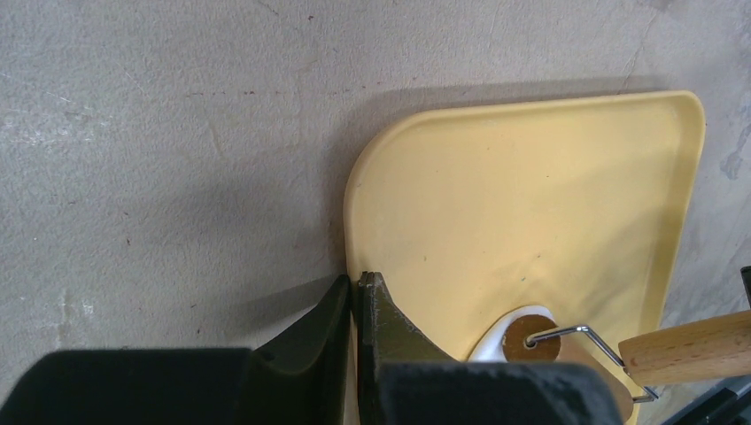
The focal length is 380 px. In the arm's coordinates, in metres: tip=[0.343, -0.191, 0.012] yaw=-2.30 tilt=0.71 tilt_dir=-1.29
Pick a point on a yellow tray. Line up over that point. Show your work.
Yellow tray: at (517, 201)
Spot straight below the gripper: (356, 273)
Error right in the image: about 0.082 m
Error up in the image: about 0.022 m
Image right, in the arm's axes = (cos(yaw), sin(yaw)) = (cos(-2.30), sin(-2.30)) = (-0.666, -0.746)
Image up, in the arm's axes = (-sin(yaw), cos(yaw)) = (0.746, -0.666)
Move = error right * image right + error up * image up = 0.082 * (-0.666, -0.746) + 0.022 * (0.746, -0.666) = (-0.038, -0.076) m
New position = tip + move = (0.343, -0.191) + (-0.038, -0.076) = (0.305, -0.267) m
Length of the move = sqrt((-0.038)^2 + (-0.076)^2) = 0.085 m
Lined up to begin with (within 0.02 m)? 0.085 >= 0.02, so no
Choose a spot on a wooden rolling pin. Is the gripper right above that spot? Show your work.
Wooden rolling pin: at (700, 350)
Spot straight below the gripper: (356, 273)
Error right in the image: about 0.139 m
Error up in the image: about -0.038 m
Image right, in the arm's axes = (cos(yaw), sin(yaw)) = (cos(-2.30), sin(-2.30)) = (-0.666, -0.746)
Image up, in the arm's axes = (-sin(yaw), cos(yaw)) = (0.746, -0.666)
Move = error right * image right + error up * image up = 0.139 * (-0.666, -0.746) + (-0.038) * (0.746, -0.666) = (-0.121, -0.078) m
New position = tip + move = (0.343, -0.191) + (-0.121, -0.078) = (0.222, -0.269) m
Length of the move = sqrt((-0.121)^2 + (-0.078)^2) = 0.144 m
Lined up (within 0.02 m)? 0.144 >= 0.02, so no
